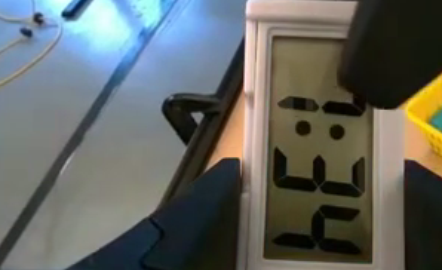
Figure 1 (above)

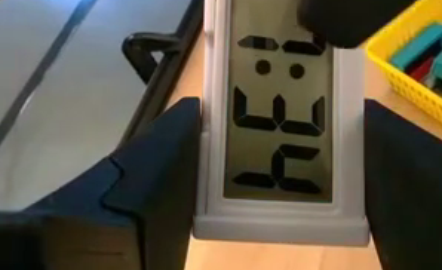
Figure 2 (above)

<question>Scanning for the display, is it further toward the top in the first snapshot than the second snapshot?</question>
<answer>No.</answer>
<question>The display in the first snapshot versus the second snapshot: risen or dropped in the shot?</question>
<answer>Dropped.</answer>
